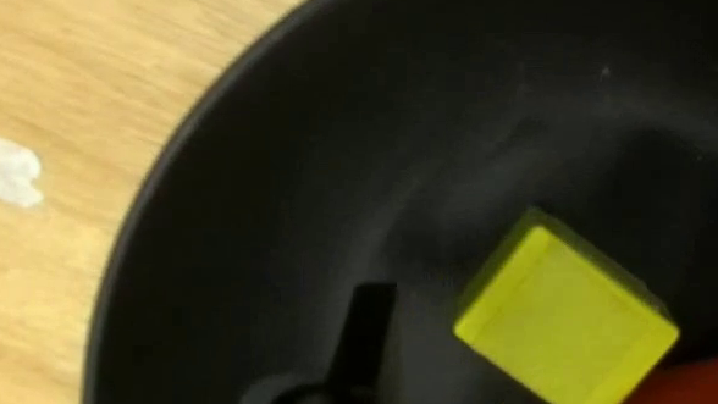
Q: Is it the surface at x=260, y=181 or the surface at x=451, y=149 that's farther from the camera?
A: surface at x=451, y=149
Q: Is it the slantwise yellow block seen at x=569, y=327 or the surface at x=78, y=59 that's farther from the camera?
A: surface at x=78, y=59
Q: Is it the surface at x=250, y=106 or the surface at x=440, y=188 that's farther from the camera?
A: surface at x=440, y=188
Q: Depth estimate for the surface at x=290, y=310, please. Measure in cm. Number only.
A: 18.3
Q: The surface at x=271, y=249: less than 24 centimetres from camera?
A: yes
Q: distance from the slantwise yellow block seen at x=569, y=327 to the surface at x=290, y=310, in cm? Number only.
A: 5.6
